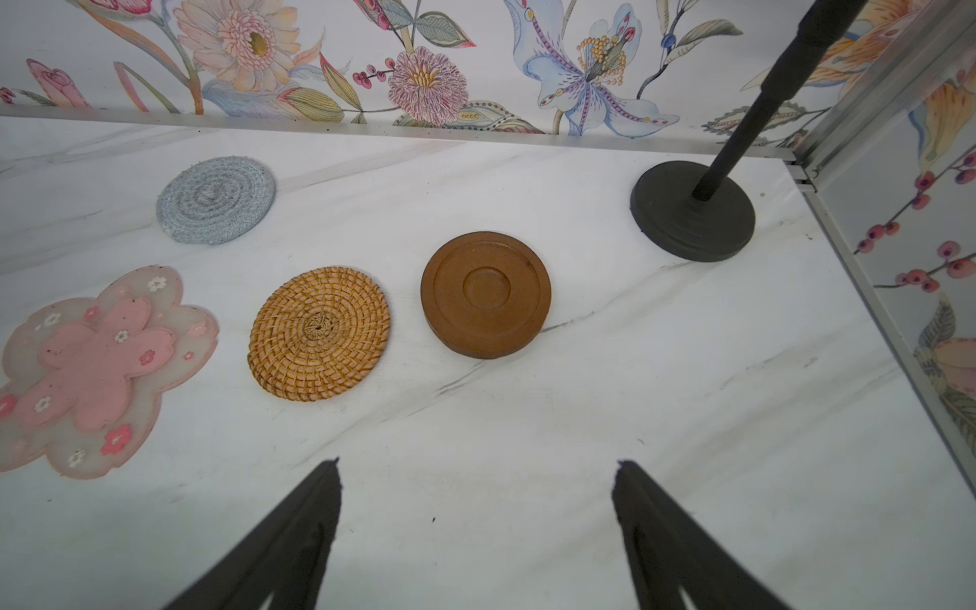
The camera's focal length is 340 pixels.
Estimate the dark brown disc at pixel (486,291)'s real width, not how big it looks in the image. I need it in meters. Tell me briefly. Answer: It measures about 0.108 m.
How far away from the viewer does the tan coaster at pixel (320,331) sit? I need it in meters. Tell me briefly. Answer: Around 0.270 m.
